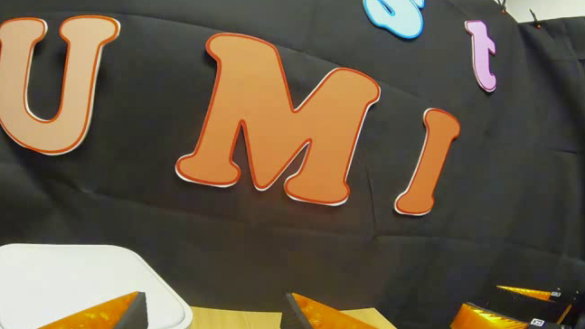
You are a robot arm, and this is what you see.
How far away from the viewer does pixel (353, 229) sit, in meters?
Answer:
Around 0.703 meters.
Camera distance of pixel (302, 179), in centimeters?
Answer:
Roughly 60.1 centimeters from the viewpoint.
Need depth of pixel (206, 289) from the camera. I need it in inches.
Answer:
25.1 inches.
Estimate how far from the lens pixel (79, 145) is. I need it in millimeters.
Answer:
Close to 441 millimeters.
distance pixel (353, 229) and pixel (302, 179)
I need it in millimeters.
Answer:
Around 223 millimeters, point to point.
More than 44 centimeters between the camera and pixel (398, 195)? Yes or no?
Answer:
yes
